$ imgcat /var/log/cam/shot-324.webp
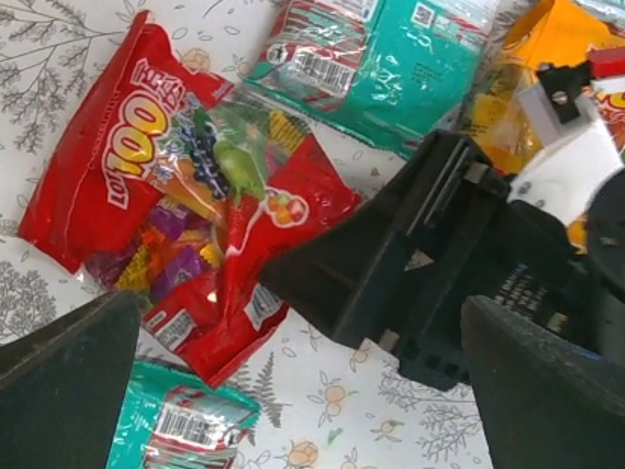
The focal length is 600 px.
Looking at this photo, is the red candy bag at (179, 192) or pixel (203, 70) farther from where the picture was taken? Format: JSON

{"answer": "pixel (203, 70)"}

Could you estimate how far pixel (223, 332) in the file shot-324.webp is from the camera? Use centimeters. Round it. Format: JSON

{"answer_cm": 30}

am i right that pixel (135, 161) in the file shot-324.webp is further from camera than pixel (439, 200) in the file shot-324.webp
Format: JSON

{"answer": true}

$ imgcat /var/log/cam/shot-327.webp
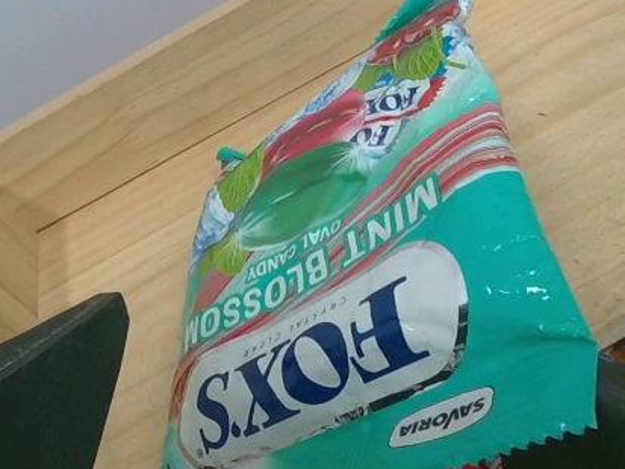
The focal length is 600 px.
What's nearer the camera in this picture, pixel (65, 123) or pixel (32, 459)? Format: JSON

{"answer": "pixel (32, 459)"}

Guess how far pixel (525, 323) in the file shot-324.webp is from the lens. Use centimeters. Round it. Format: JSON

{"answer_cm": 12}

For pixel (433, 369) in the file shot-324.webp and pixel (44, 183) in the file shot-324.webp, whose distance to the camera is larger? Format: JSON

{"answer": "pixel (44, 183) in the file shot-324.webp"}

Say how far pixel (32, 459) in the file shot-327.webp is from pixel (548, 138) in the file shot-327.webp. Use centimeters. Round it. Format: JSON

{"answer_cm": 19}

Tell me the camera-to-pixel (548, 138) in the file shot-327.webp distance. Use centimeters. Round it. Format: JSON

{"answer_cm": 21}

